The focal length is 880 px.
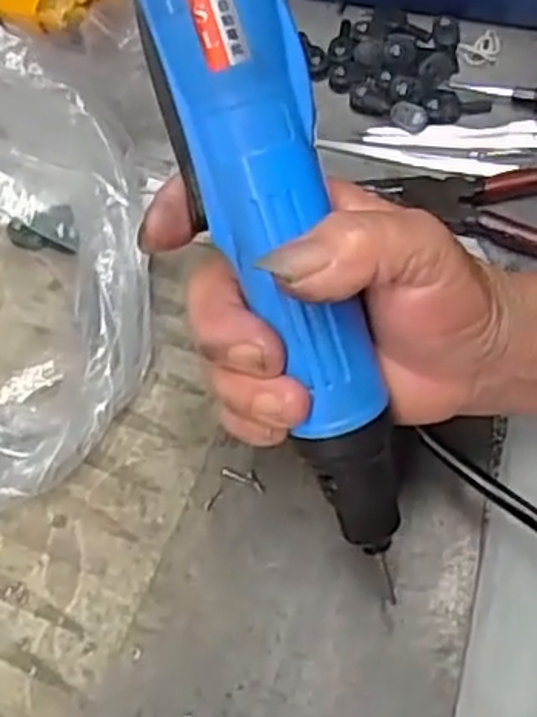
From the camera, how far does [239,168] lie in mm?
239

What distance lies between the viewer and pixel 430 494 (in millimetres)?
353

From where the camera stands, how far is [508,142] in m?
0.410

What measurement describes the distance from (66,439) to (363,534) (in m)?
0.136

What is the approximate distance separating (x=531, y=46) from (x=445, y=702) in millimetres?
307

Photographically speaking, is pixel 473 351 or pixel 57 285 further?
pixel 57 285

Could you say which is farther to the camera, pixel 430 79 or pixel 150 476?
pixel 430 79

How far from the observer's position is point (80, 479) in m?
0.379

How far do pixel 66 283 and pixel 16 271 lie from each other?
0.026 meters

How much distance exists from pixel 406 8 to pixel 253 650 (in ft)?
1.045

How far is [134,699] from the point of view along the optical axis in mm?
341

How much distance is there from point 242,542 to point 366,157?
0.190m

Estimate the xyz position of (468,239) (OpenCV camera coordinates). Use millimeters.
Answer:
(91, -54, 393)

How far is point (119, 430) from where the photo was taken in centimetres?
38.7

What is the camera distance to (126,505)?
1.222 feet

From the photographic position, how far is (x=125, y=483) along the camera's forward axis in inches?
14.81

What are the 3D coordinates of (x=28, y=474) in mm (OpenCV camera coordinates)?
(-93, 44, 361)

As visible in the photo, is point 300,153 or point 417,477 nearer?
point 300,153

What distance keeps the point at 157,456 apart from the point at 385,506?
0.400 feet

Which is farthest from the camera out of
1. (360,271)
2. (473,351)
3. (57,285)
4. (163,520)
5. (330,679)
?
(57,285)

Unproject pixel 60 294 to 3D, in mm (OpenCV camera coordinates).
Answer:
(-97, -31, 421)

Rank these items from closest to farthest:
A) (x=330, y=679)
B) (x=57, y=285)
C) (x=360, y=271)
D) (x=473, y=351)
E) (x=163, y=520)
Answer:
(x=360, y=271), (x=473, y=351), (x=330, y=679), (x=163, y=520), (x=57, y=285)

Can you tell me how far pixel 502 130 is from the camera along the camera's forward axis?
0.411 meters
